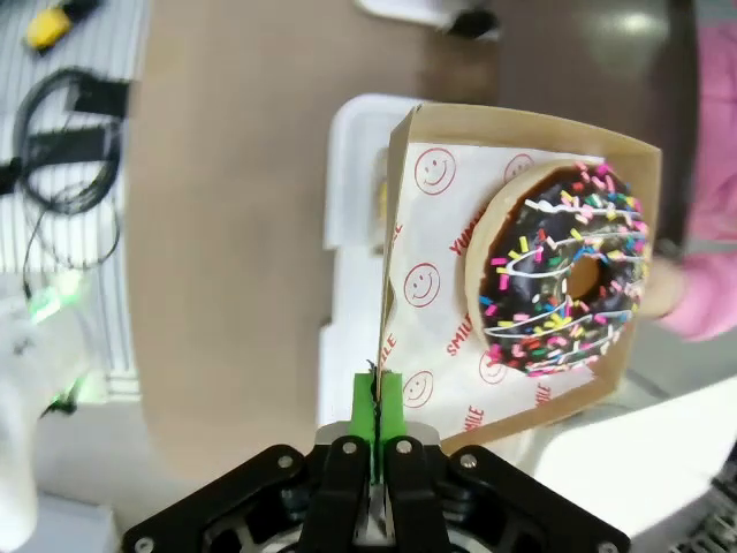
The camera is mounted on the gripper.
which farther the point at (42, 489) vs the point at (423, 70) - the point at (42, 489)
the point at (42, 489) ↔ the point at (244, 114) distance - 217.5cm
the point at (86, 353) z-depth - 58.7cm
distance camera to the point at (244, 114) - 44.5cm
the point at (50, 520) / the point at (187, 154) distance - 205.6cm
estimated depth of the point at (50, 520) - 134.3cm
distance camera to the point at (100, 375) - 61.5cm
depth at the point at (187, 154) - 44.2cm
